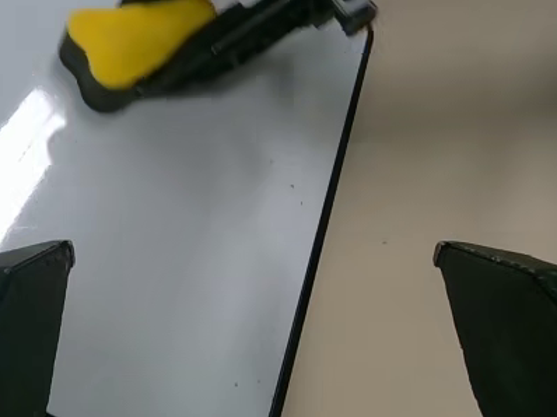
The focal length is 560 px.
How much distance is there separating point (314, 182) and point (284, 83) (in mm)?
49

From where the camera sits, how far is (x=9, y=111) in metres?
0.169

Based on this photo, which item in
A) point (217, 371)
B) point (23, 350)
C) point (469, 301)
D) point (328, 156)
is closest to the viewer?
point (23, 350)

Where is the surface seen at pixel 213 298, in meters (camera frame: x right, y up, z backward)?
(-0.023, -0.031, -0.189)

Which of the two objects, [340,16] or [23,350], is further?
[340,16]

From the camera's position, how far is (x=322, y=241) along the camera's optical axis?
23.3 cm

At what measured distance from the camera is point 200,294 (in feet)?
0.612

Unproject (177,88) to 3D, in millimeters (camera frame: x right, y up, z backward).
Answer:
(-40, 47, -215)

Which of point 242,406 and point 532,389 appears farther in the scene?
point 242,406

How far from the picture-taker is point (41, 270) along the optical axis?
0.082 meters

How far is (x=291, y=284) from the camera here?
0.212 meters

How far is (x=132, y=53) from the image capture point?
200 millimetres

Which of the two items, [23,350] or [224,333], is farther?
[224,333]

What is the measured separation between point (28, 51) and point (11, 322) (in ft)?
0.469

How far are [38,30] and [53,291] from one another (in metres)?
0.135

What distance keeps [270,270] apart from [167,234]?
0.043m

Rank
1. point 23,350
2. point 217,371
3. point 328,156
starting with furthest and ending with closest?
point 328,156, point 217,371, point 23,350

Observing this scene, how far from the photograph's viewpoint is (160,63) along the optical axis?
206 mm

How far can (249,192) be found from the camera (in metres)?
0.217

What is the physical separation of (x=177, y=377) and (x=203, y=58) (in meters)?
0.118

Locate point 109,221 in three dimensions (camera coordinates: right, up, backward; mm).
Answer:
(-55, -4, -177)

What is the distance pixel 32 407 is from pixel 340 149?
0.673 ft

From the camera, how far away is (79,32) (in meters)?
0.192
